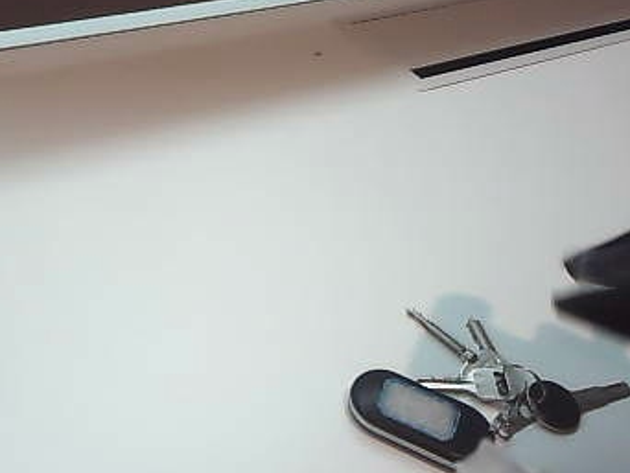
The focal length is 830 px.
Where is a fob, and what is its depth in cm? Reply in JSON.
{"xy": [419, 418], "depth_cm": 39.0}
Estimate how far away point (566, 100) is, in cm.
67.2
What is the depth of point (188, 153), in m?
0.544
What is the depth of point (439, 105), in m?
0.638
